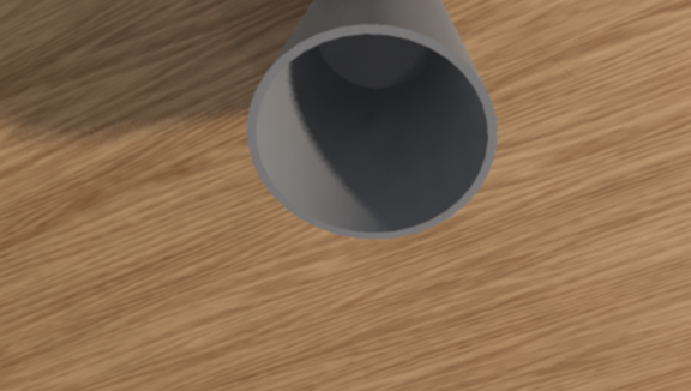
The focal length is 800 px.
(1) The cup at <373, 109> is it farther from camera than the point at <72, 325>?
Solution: nope
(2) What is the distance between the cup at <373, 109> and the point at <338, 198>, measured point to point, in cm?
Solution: 5.7 cm
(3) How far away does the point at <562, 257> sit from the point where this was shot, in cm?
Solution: 40.1 cm
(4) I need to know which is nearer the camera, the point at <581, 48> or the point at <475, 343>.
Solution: the point at <581, 48>
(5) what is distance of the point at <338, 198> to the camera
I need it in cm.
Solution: 29.5 cm
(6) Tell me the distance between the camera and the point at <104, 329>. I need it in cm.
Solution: 44.9 cm
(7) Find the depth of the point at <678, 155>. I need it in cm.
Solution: 36.2 cm
